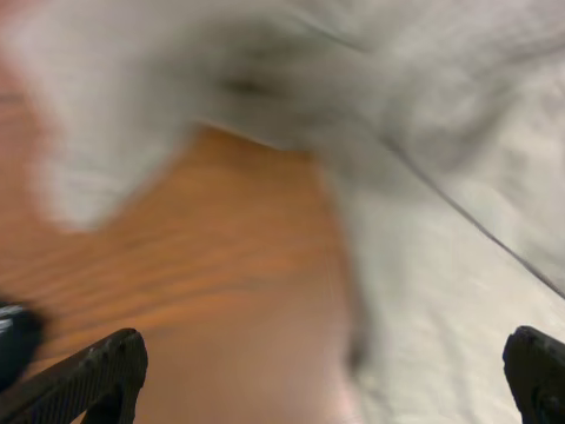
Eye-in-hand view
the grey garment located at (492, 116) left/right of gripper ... right
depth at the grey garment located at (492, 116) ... 28.6 cm
